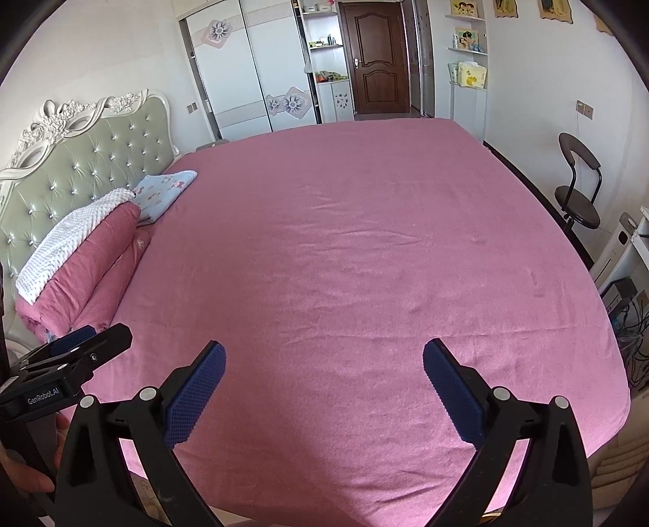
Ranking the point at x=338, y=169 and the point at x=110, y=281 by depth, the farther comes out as the point at x=338, y=169.
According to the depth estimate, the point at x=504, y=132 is 177 centimetres from the camera.
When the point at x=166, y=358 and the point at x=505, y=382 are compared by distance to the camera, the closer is the point at x=505, y=382.
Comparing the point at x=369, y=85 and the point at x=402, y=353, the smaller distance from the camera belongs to the point at x=402, y=353.
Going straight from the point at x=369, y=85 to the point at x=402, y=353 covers 404 centimetres.
